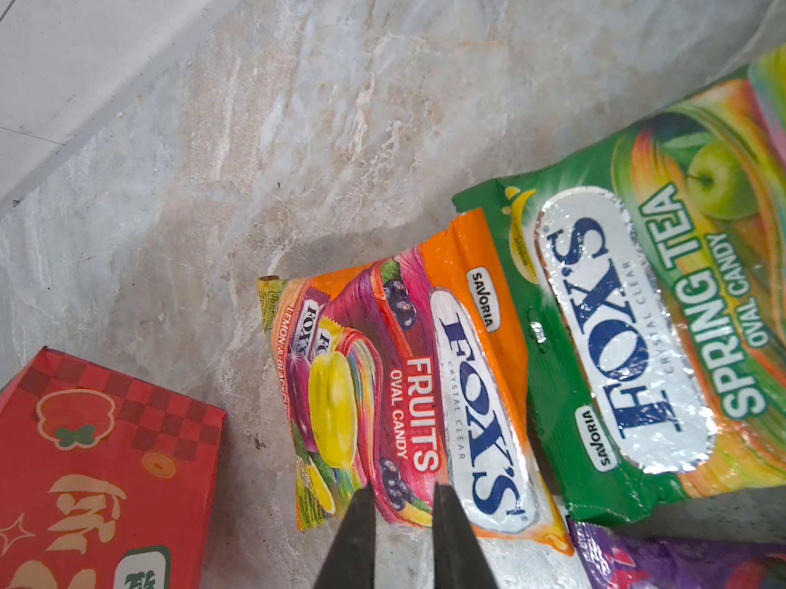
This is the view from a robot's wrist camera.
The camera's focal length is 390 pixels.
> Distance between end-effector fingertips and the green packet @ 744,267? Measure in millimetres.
122 mm
